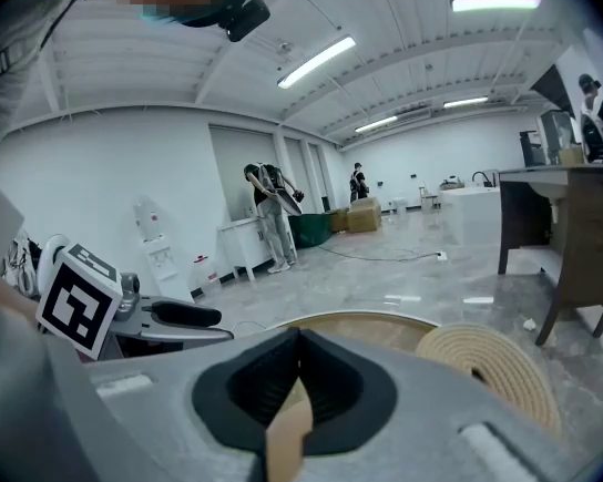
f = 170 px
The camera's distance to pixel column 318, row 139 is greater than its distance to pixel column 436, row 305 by 3.9 metres.
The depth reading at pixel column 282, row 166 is 3.6 metres.
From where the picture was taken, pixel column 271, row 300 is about 1.6 metres away.
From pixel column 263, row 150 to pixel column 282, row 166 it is 0.6 metres.
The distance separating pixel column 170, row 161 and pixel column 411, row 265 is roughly 3.3 metres.
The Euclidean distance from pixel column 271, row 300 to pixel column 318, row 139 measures 5.0 metres.
